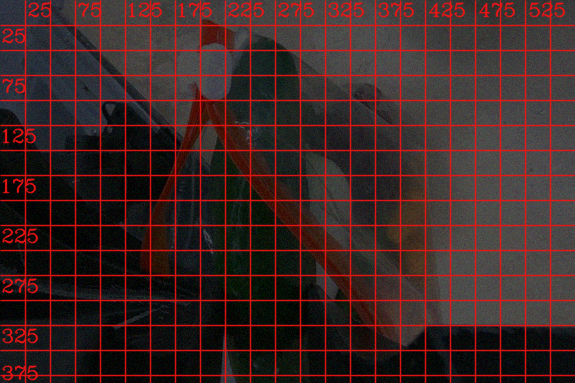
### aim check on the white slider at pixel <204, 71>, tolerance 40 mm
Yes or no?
no

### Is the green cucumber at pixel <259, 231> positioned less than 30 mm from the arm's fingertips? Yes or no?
no

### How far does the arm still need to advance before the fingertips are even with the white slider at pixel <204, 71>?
roughly 23 mm

